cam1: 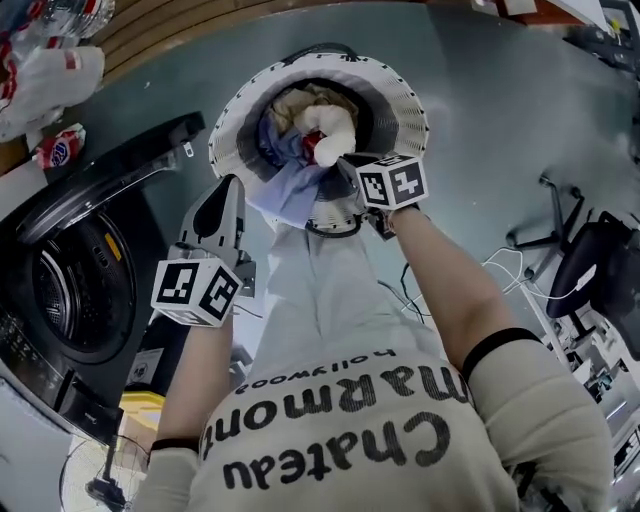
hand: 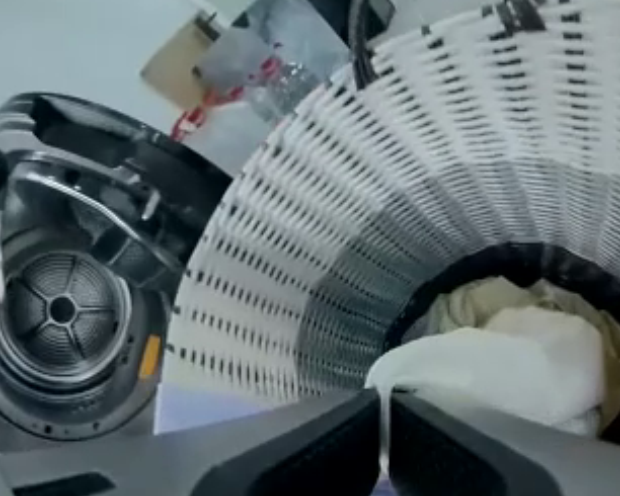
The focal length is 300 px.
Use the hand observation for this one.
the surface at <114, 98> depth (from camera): 4.4 feet.
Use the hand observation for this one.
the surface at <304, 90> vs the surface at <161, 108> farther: The surface at <161, 108>.
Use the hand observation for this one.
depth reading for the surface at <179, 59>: 4.9 feet.
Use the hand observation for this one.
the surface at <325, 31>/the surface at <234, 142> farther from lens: The surface at <325, 31>.
